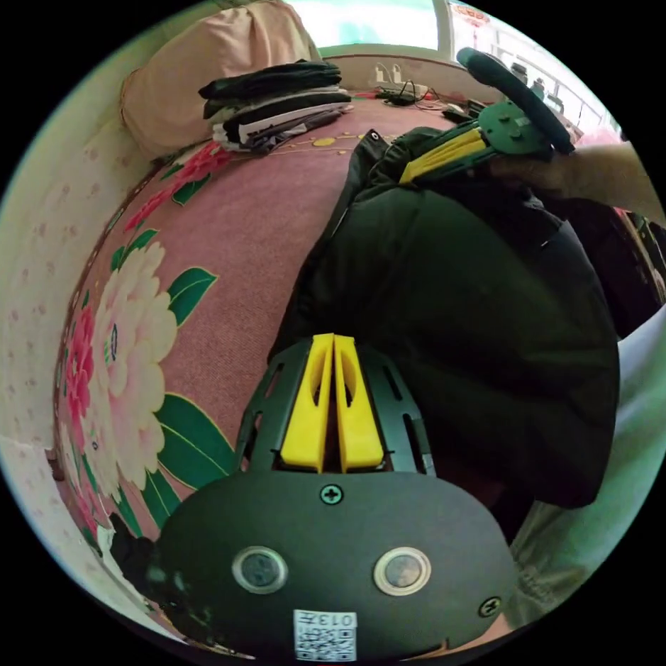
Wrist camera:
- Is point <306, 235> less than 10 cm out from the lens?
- No
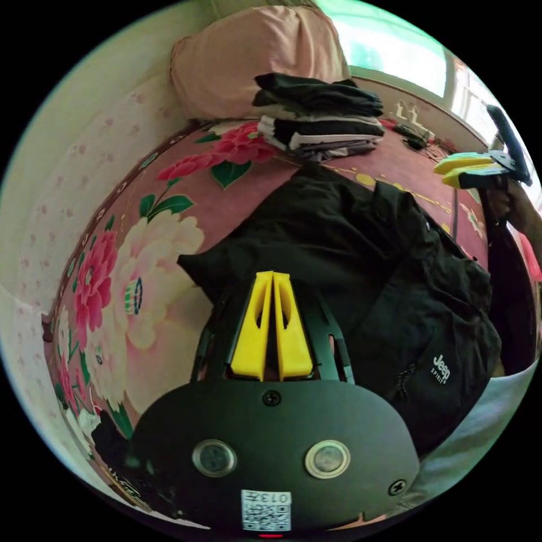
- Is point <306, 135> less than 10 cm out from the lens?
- No
